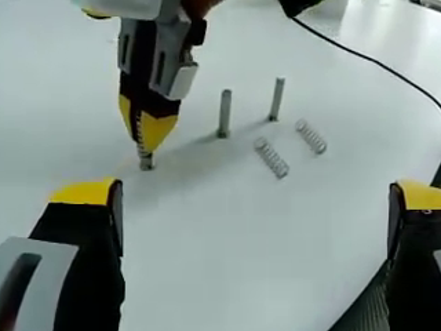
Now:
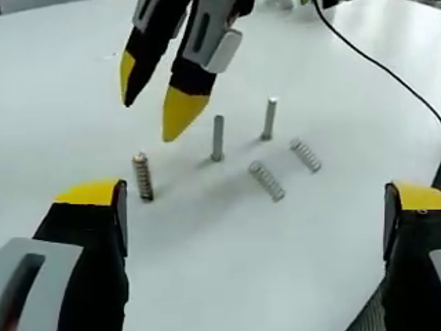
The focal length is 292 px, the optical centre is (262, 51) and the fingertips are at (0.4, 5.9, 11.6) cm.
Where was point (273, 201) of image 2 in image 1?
[277, 179]
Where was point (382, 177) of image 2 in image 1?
[387, 162]
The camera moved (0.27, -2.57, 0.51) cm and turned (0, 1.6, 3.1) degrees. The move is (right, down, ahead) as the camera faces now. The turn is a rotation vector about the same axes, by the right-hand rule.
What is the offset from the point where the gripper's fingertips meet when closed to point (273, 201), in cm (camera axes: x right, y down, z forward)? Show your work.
Same point in image 1: (277, 179)
Lens distortion: too large to triangulate
Estimated depth ~ 26.8 cm
Right of the camera ~ 1.1 cm
Down from the camera ~ 15.3 cm
Offset = (right, down, depth) - fingertips = (1.1, 15.3, 26.8) - (0.4, 5.9, 11.6) = (0.7, 9.4, 15.2) cm
Would the fingertips close on that exact spot? no
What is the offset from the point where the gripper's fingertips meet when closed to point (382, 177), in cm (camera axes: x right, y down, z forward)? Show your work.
Same point in image 1: (387, 162)
Lens distortion: too large to triangulate
Estimated depth ~ 30.6 cm
Right of the camera ~ 14.4 cm
Down from the camera ~ 15.2 cm
Offset = (right, down, depth) - fingertips = (14.4, 15.2, 30.6) - (0.4, 5.9, 11.6) = (14.0, 9.3, 19.0) cm
Would the fingertips close on that exact spot? no
